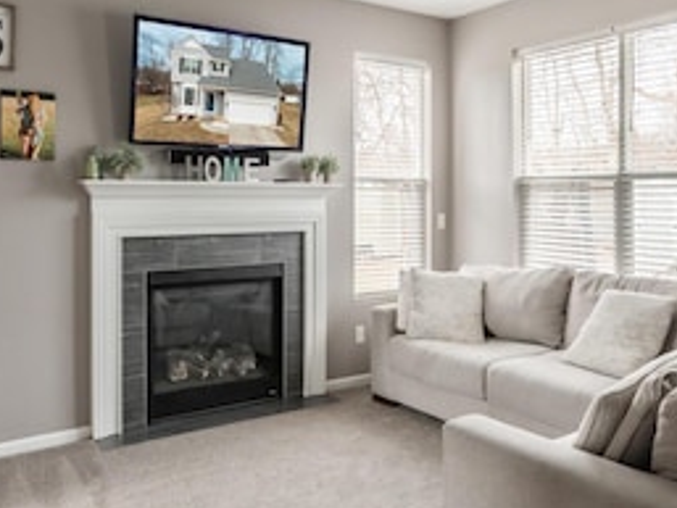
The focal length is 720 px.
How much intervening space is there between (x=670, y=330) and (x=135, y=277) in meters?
2.88

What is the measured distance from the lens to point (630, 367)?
3546mm

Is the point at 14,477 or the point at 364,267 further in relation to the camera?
the point at 364,267

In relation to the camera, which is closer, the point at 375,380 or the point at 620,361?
the point at 620,361

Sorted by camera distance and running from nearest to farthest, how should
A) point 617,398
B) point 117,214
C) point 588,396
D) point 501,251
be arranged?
point 617,398 < point 588,396 < point 117,214 < point 501,251

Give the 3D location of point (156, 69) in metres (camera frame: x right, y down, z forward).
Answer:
(-1.01, -1.03, 4.04)

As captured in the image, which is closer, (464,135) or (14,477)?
(14,477)

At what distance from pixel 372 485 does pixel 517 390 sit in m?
0.89

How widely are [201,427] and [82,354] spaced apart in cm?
78

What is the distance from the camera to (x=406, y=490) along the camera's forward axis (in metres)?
3.30

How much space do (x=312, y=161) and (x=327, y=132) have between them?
29 centimetres

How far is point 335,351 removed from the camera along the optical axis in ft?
16.5

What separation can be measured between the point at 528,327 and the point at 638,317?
0.78m

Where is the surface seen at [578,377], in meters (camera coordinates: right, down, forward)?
(1.18, 0.61, 3.51)

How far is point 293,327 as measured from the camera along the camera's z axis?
4.75 meters

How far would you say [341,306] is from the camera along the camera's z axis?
5.03 metres

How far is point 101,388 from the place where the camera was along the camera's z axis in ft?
13.2

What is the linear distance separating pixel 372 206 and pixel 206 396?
176 centimetres

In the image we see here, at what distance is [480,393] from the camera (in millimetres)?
3884

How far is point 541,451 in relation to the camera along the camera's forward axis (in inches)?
77.2

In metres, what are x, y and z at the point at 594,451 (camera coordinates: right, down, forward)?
(0.70, 0.54, 1.94)

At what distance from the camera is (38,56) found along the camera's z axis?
3.82 metres

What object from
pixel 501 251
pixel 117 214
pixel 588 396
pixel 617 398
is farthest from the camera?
pixel 501 251
